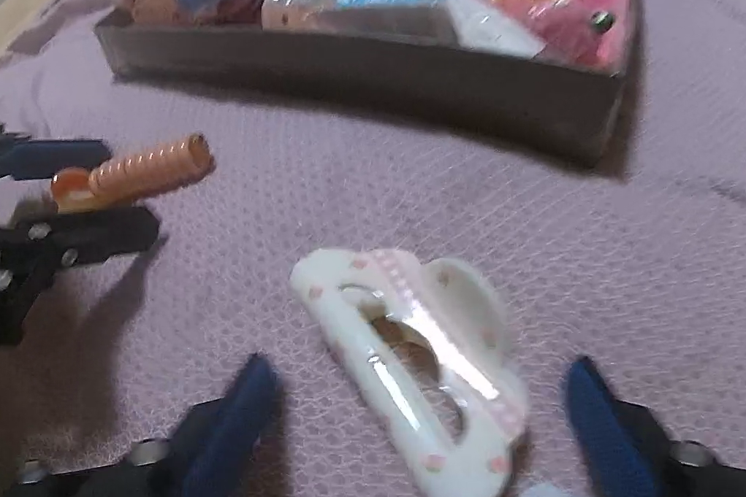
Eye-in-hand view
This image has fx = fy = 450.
The breadth of the white clip at (442, 305) is about 4 centimetres.
From the lens, the white clip at (442, 305) is about 10 centimetres away.
